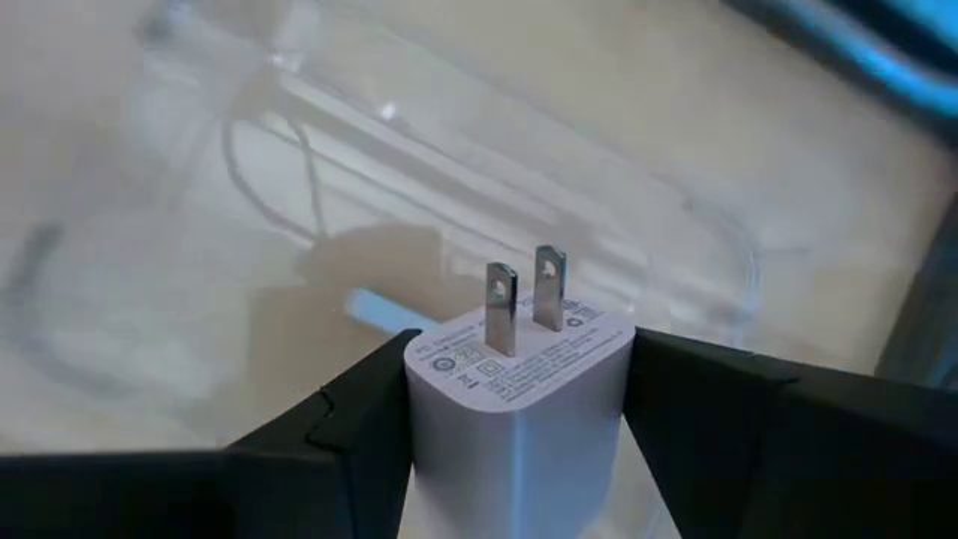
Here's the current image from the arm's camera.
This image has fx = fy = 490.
- How far does the pale charger block at (x=517, y=382) sit from the gripper fingertips? No need to be exact.
- 3 centimetres
- How far apart are the fingertips and the prongs at (x=503, y=318)?
A) 1 centimetre
B) 5 centimetres
C) 10 centimetres
D) 2 centimetres
- D
